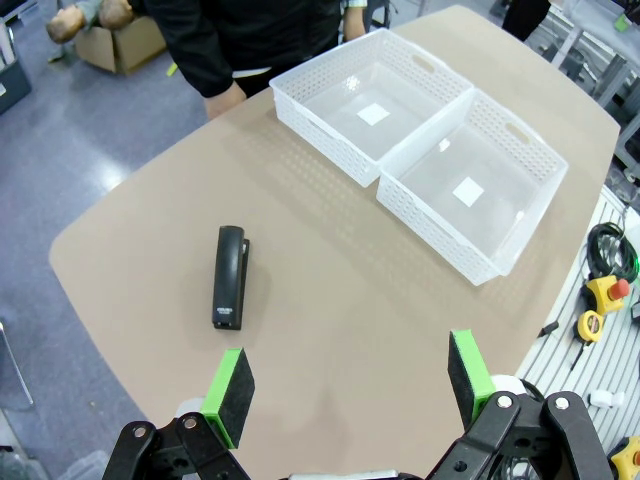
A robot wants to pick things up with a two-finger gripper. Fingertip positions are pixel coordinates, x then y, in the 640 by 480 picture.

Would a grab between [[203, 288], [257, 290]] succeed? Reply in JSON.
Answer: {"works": true}

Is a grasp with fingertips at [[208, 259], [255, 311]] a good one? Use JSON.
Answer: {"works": true}

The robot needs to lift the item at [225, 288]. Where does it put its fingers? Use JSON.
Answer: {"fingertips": [[210, 280], [251, 282]]}

